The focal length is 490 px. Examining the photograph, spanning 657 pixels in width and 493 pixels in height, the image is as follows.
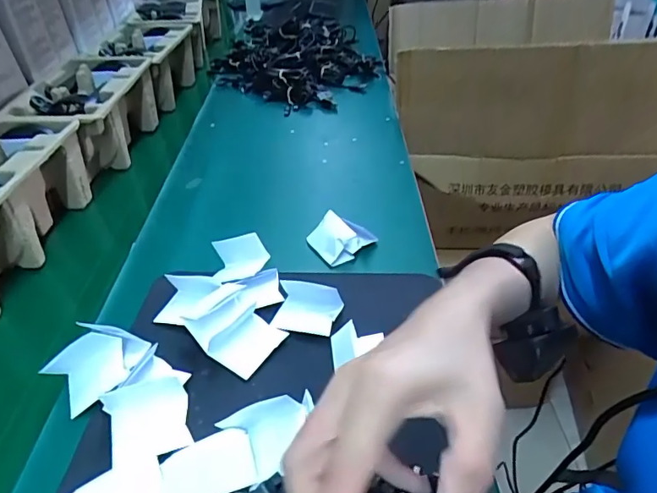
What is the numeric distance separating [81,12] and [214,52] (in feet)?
1.210

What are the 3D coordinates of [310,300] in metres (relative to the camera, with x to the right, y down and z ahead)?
(-0.017, 0.053, 0.476)

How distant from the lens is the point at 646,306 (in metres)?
0.317

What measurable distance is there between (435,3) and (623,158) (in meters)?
0.634

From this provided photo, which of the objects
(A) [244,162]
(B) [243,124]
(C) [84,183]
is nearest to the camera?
(C) [84,183]

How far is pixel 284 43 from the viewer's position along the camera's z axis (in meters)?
0.979

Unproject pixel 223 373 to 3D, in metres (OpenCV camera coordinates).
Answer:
(-0.091, 0.110, 0.419)

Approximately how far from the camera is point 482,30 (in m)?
1.075

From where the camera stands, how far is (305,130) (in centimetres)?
80.5

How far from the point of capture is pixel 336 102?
868mm

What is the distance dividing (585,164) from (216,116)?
62.0 centimetres

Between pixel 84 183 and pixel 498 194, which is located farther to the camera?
pixel 498 194

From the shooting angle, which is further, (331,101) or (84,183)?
(331,101)

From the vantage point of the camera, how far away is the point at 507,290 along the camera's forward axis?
315 mm

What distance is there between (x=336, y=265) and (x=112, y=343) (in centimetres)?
23.8

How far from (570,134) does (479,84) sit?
17.5cm

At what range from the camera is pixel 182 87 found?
99.2cm

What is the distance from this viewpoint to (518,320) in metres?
0.340

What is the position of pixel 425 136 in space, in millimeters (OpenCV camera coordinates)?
(162, -183, 830)

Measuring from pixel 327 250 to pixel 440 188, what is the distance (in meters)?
0.404

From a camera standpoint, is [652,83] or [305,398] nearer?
[305,398]

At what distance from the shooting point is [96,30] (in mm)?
890

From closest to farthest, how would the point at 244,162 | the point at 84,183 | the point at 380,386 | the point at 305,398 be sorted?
the point at 380,386 → the point at 305,398 → the point at 84,183 → the point at 244,162
